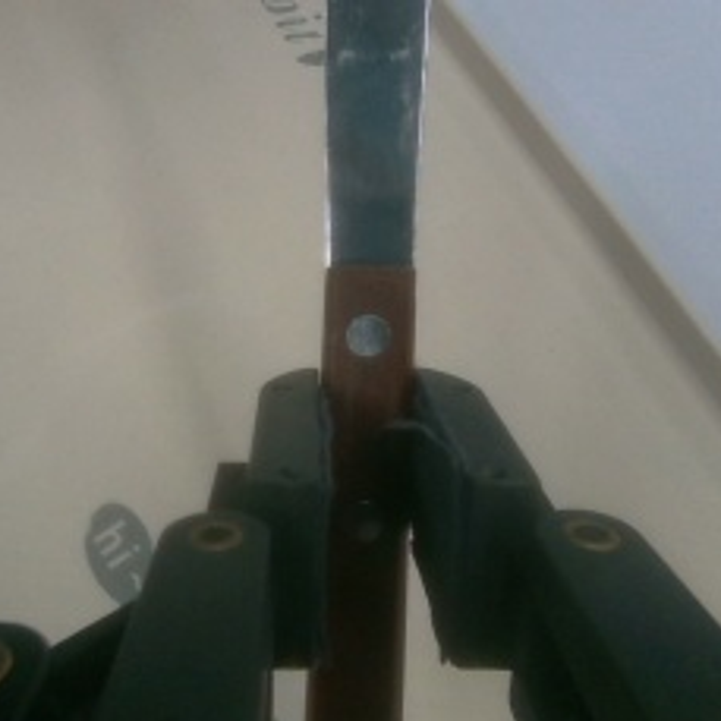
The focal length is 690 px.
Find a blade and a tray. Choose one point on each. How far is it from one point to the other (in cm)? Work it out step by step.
Blade: pixel (391, 67), depth ~ 8.7 cm
Tray: pixel (14, 177), depth ~ 24.4 cm
Offset in the image plane ~ 11.9 cm
Depth offset = 24.4 - 8.7 = 15.7 cm
Straight-line distance = sqrt(offset in the image plane**2 + depth offset**2) = sqrt(11.9**2 + 15.7**2) = 19.7 cm
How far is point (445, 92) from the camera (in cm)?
25.2
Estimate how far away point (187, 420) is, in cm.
21.2
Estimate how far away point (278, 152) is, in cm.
24.5
